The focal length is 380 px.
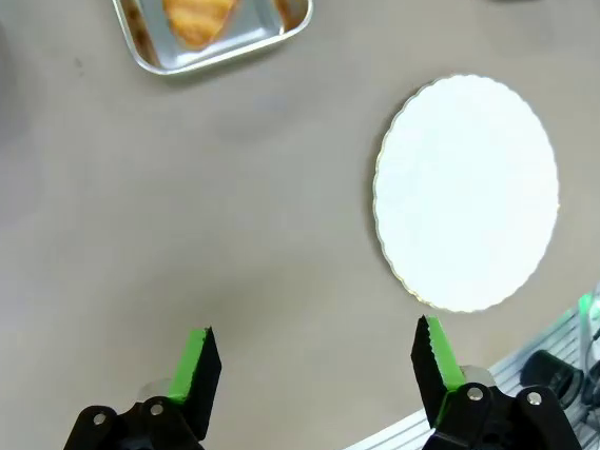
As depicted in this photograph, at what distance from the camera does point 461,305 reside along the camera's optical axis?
0.338 meters

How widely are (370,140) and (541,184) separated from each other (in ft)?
0.663

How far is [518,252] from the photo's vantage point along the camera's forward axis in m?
0.352

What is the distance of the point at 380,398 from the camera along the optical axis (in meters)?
0.351

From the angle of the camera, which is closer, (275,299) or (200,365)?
(200,365)

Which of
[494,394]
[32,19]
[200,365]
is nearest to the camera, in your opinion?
[494,394]

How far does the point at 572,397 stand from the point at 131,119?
30.52 inches

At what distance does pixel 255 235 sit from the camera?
30.1 cm

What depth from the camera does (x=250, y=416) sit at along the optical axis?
12.66 inches

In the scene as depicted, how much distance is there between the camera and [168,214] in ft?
0.930

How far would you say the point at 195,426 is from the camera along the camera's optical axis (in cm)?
10.5

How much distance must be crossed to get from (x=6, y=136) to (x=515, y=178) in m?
0.469

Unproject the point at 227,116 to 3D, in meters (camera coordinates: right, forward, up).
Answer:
(-0.056, 0.284, 0.084)

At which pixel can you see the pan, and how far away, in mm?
[266, 42], 243 mm

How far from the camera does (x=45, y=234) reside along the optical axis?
26.1cm

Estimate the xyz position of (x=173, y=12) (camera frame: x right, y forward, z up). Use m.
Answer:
(-0.096, 0.254, 0.166)

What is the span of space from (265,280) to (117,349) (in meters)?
0.141

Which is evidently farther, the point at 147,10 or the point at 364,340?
the point at 364,340
